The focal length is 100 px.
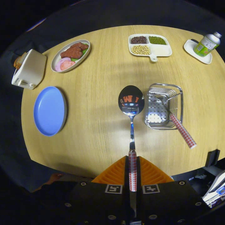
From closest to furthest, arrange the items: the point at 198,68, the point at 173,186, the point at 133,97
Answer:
the point at 173,186
the point at 133,97
the point at 198,68

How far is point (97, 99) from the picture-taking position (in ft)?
1.057

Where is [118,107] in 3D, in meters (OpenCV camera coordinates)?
(0.017, -0.019, 0.305)

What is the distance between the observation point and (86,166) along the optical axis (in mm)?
324

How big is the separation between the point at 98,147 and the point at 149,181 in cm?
26.8

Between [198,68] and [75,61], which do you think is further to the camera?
[75,61]

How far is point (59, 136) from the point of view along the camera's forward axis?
356 mm

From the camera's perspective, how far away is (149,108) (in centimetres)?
27.3

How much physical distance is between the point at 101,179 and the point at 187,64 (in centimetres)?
42.1

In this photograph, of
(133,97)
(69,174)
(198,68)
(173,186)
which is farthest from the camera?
(69,174)

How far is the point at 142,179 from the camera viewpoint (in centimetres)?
7.1

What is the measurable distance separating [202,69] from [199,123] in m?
0.234

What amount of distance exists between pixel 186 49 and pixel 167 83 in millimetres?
224

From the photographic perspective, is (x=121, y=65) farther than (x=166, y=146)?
Yes

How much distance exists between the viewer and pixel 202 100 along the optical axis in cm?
24.0

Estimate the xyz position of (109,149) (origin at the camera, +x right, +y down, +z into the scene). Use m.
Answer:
(-0.014, 0.132, 0.305)

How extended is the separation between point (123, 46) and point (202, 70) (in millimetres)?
322

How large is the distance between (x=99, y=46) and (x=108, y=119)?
1.106ft

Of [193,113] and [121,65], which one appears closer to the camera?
[193,113]

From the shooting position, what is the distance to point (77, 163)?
0.334 metres

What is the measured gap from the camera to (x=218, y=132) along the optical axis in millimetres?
213

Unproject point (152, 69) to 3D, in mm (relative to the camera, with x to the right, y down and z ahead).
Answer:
(121, -161, 284)

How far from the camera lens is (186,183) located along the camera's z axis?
0.143 feet
